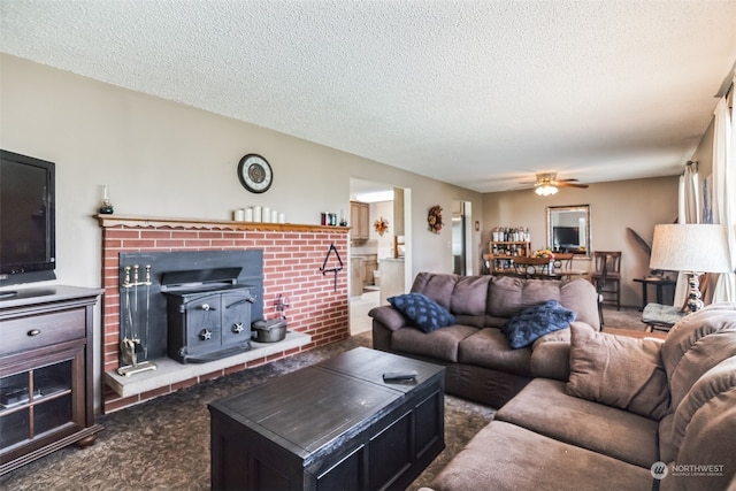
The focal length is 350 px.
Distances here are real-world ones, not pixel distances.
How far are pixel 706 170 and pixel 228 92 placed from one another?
4629 millimetres

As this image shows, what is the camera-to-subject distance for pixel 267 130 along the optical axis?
11.5 feet

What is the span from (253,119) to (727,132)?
3649 millimetres

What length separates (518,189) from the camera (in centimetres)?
748

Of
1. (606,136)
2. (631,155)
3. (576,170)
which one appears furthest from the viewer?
(576,170)

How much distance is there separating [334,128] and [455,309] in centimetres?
214

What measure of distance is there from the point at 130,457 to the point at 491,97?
339cm

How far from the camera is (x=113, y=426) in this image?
7.56 feet

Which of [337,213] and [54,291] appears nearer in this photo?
[54,291]

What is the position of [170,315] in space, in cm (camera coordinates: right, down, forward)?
(-152, 54, 270)

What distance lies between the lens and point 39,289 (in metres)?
2.10

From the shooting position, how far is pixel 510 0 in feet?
5.31

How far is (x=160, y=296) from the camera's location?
2701 millimetres

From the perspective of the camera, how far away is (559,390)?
1855 mm

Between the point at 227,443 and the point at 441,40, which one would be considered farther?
the point at 441,40

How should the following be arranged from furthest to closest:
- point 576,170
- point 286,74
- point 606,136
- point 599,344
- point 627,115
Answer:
1. point 576,170
2. point 606,136
3. point 627,115
4. point 286,74
5. point 599,344

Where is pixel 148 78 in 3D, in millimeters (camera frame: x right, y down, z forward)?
(-1518, -1155, 2418)

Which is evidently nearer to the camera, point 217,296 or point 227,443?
point 227,443

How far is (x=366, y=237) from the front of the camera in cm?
880

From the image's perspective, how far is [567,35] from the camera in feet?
6.23

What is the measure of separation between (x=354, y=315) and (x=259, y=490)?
4211mm

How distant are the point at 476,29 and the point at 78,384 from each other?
118 inches

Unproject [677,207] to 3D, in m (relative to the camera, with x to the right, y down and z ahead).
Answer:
(5.26, -0.64, 5.93)
